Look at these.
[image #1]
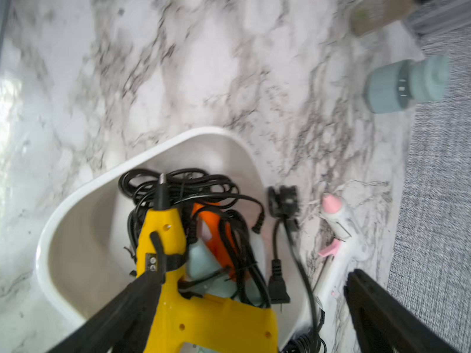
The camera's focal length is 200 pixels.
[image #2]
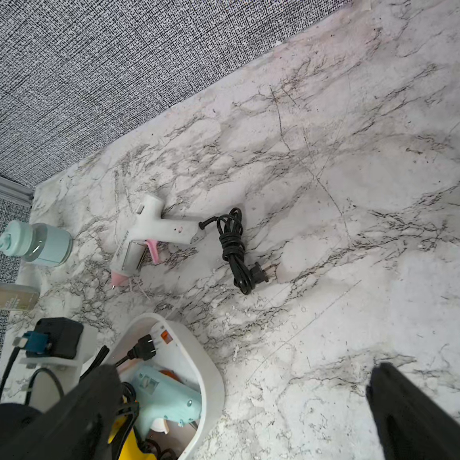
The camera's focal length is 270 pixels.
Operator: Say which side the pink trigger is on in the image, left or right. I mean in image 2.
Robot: left
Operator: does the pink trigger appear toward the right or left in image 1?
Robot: right
